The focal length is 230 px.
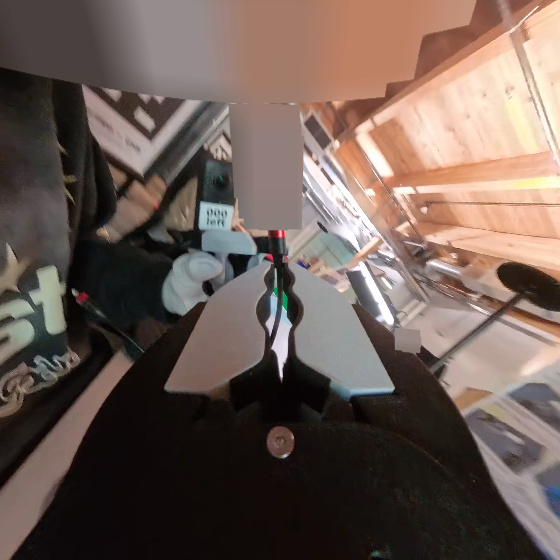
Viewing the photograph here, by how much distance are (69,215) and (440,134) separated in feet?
13.779

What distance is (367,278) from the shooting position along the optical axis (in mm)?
1012

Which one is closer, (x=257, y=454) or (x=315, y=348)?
(x=257, y=454)

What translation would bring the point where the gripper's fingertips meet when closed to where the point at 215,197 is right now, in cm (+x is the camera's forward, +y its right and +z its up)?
(12.2, -7.2, 8.6)

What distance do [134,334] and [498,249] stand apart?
4596 millimetres

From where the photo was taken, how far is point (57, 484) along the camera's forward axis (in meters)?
0.189

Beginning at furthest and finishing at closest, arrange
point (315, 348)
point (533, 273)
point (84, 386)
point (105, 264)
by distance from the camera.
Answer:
point (533, 273) > point (105, 264) > point (84, 386) > point (315, 348)

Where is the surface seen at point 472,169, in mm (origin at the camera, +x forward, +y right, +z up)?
(2999, 2463, 1409)

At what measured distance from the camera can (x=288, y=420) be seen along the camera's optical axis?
7.08 inches

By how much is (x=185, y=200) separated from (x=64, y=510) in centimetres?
104.6

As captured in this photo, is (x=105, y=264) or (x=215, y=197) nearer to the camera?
(x=215, y=197)

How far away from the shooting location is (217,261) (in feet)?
0.610

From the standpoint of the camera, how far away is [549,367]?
0.537m

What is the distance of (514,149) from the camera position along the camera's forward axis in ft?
8.393

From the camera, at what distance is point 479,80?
7.640ft

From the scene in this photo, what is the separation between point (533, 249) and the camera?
3051 millimetres

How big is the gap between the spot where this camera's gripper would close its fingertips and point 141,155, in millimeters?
571

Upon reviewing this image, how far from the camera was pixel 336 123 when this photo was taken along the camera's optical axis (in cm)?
473.1

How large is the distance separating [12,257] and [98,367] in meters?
0.152

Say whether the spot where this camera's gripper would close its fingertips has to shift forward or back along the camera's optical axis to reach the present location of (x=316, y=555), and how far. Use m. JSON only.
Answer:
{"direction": "back", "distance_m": 0.108}

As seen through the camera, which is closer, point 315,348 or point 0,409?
point 315,348

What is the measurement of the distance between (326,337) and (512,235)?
477.2 centimetres

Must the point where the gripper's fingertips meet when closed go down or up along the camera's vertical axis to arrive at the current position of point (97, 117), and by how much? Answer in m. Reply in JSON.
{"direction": "up", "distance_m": 0.299}

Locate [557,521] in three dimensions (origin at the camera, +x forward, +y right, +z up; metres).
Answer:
(0.365, 0.431, -0.375)

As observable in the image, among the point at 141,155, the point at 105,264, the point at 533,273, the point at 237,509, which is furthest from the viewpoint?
the point at 533,273

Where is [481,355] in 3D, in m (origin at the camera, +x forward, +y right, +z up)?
(4.374, 3.755, -1.414)
